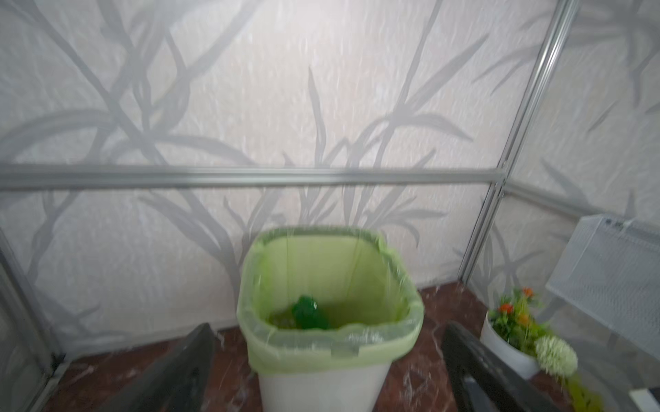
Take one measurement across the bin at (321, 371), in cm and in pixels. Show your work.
Real size ≈ 22.9 cm
Opposite edges: (238, 319), (422, 319)
Size in pixels = 422 - 238 = 184 px
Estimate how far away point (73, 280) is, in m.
0.479
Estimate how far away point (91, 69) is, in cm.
37.2
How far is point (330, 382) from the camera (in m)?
0.319
